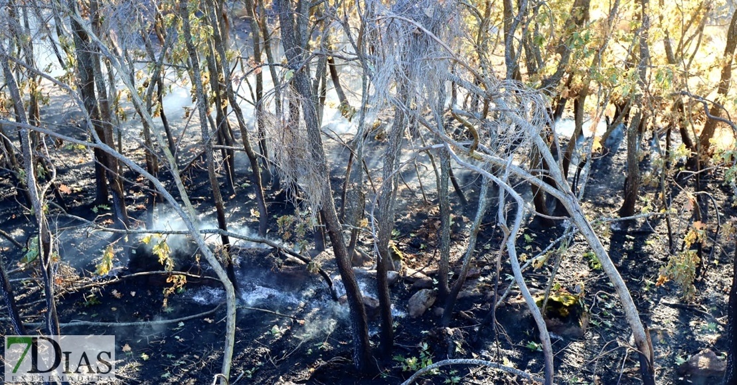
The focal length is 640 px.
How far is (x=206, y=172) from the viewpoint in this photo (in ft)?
44.4

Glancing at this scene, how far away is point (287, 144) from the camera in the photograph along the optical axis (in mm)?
6785

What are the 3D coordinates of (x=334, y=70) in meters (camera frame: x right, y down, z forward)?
(-0.64, -2.31, 12.22)

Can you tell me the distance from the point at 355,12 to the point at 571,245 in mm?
5949

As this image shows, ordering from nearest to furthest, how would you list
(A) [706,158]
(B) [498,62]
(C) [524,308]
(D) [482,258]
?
(C) [524,308], (D) [482,258], (A) [706,158], (B) [498,62]

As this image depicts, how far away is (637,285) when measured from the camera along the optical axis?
10469 mm

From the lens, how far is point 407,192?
1335 centimetres

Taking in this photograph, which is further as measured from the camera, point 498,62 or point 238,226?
point 498,62

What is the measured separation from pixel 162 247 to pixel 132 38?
2827 mm

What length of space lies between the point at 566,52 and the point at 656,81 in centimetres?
152

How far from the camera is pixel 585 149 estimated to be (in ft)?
43.1

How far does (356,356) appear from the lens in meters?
8.45

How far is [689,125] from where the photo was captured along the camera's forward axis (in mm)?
13867

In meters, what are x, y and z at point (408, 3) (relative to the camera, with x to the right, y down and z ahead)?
(0.35, -1.65, 5.64)

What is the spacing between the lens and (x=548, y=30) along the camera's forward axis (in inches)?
424

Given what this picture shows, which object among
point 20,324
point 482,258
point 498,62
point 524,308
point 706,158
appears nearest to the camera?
point 20,324

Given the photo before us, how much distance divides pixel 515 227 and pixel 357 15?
142 inches

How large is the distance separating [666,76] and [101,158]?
837 centimetres

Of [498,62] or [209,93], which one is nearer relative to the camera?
[209,93]

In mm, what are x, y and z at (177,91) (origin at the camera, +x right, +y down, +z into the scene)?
(-5183, -2749, 17469)

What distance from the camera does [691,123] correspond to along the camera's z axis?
10.8 meters

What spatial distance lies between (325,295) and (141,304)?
2.77 m

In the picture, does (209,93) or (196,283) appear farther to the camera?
(209,93)
